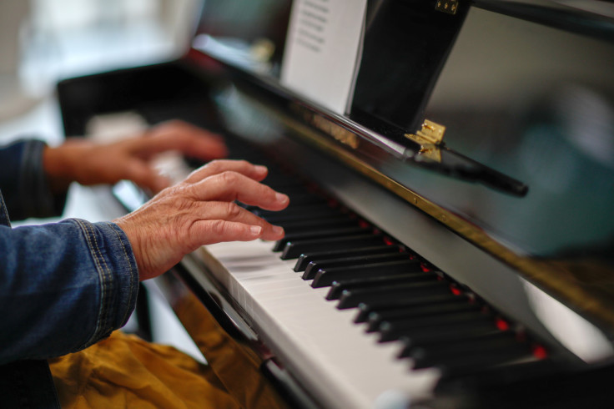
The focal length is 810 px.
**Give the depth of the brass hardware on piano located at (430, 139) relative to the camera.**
76.9 cm

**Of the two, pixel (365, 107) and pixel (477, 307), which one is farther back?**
pixel (365, 107)

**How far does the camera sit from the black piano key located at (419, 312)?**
65.7 cm

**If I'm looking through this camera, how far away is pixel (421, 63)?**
78.8 cm

